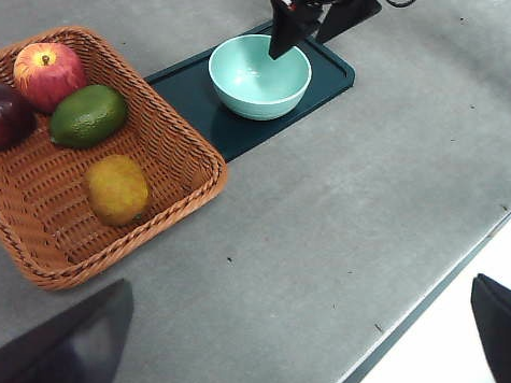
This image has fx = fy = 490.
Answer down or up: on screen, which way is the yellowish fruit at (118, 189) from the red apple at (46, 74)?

Down.

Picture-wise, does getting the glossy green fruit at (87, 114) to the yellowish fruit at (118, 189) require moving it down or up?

Down.

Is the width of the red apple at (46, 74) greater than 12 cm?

No.

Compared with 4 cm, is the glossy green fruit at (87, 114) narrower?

No.

